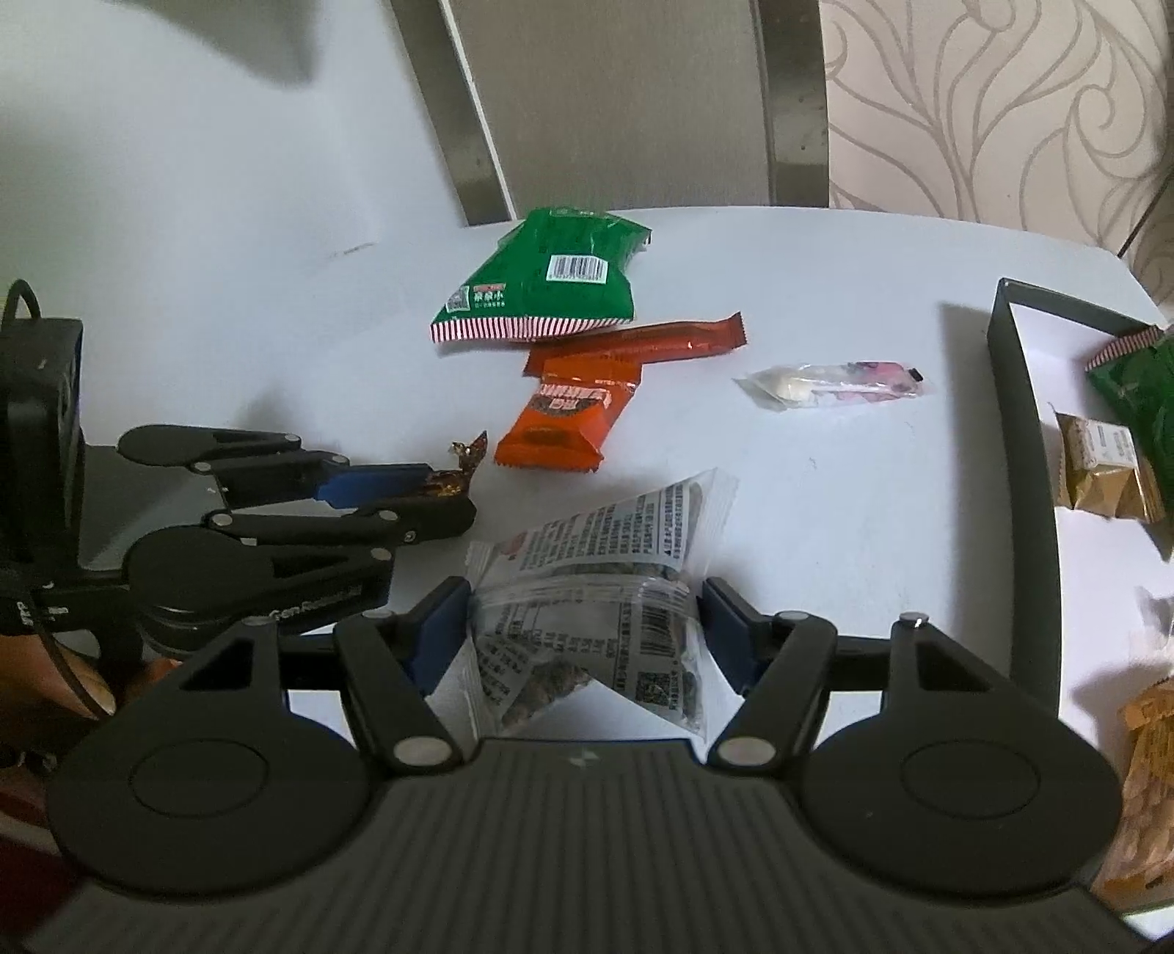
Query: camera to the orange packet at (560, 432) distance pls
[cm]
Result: 24.1 centimetres.
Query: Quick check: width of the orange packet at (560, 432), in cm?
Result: 4.1 centimetres.
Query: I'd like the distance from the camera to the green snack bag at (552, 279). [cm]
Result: 27.6 centimetres.
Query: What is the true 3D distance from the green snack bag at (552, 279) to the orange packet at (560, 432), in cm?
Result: 8.9 centimetres.
